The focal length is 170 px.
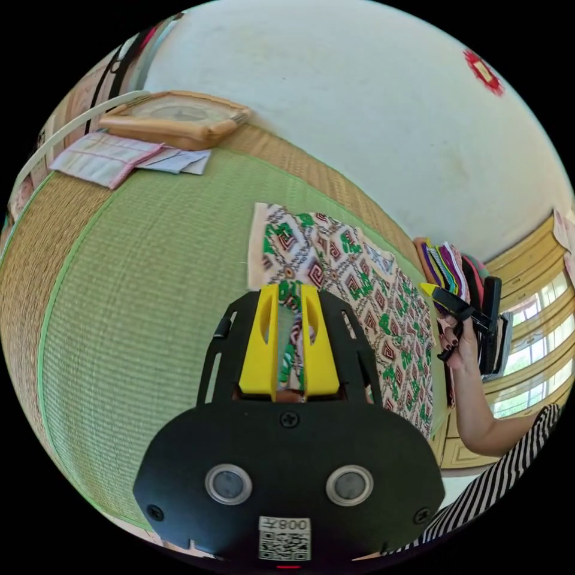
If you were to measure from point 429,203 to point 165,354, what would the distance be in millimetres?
1405

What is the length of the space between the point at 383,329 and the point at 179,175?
0.682 meters

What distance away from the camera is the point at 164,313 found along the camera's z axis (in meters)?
0.199

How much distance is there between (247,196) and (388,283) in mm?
556

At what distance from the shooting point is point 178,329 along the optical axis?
0.668 feet

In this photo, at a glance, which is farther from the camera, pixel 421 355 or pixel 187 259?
pixel 421 355

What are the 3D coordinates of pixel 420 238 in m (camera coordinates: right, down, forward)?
(1.031, -0.431, 1.071)

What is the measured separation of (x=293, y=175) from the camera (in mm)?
496

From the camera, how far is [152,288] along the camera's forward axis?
0.198 m

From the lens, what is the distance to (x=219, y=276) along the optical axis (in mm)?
263

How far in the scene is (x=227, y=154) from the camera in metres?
0.372

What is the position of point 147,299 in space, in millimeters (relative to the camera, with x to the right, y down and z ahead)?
(-209, 10, 189)

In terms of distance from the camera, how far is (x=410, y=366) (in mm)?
487

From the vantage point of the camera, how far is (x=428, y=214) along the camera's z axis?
2.819 ft

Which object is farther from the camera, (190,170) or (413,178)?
(413,178)

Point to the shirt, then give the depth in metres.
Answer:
(359, 281), 0.463 metres

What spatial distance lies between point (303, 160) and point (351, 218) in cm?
32.9

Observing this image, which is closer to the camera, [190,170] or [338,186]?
[190,170]

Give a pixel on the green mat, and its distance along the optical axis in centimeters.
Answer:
[150, 269], 20.3 centimeters
